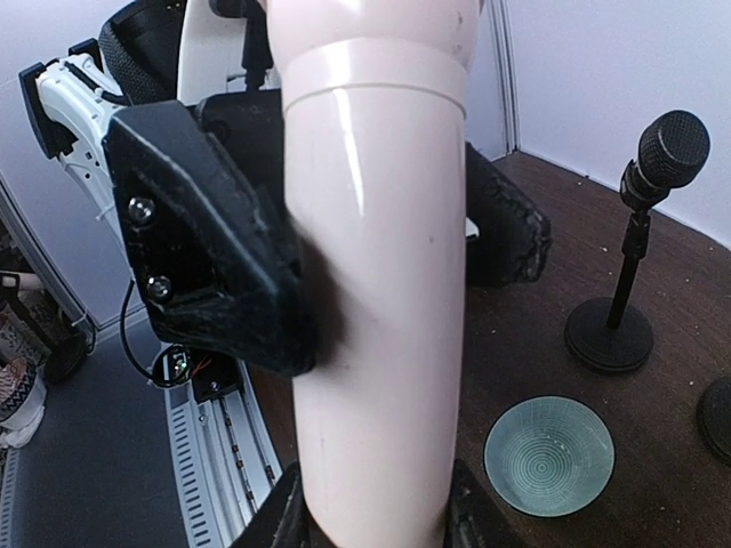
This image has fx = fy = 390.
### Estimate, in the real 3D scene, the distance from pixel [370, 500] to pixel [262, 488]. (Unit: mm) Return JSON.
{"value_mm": 360}

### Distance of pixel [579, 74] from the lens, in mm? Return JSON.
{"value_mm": 608}

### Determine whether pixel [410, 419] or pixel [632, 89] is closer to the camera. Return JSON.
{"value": "pixel [410, 419]"}

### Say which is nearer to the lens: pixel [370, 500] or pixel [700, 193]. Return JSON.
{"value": "pixel [370, 500]"}

